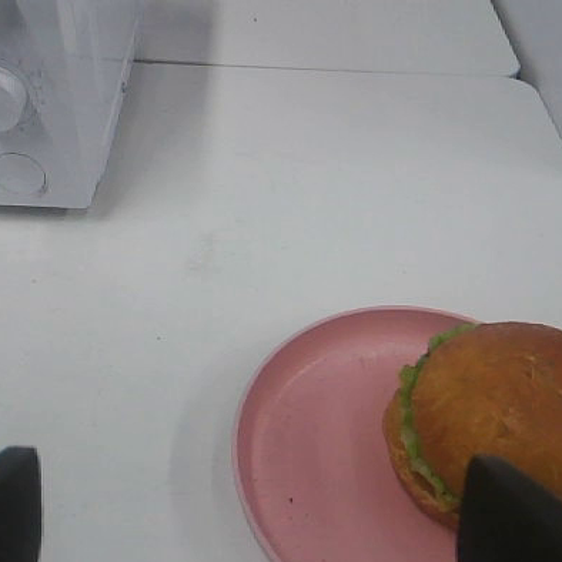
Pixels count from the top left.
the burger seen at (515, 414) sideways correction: 116 mm right
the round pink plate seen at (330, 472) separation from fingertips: 275 mm
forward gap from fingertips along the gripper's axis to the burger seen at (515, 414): 174 mm
